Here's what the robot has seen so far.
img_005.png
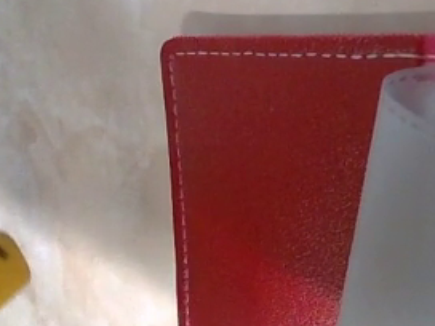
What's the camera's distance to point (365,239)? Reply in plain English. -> It's about 9.3 cm away.
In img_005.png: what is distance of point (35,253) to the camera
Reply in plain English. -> Its depth is about 21.7 cm.
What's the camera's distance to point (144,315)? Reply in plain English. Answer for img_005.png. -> Depth: 16.9 cm.
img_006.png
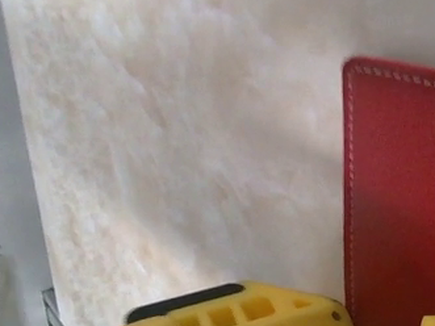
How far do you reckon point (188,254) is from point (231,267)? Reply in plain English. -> Looks like 4.2 cm.
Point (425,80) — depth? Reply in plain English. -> Its depth is about 12.2 cm.
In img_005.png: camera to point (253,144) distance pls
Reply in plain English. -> Approximately 11.7 cm.
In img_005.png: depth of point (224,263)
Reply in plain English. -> Maybe 13.0 cm.
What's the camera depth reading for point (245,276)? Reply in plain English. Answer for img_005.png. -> It's 12.6 cm away.
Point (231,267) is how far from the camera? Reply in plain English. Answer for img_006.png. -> About 23.6 cm from the camera.
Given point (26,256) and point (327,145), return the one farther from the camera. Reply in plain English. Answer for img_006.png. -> That's point (26,256).
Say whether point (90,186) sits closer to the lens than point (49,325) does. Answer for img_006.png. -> yes
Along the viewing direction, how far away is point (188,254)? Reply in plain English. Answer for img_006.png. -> 27.3 cm or so.
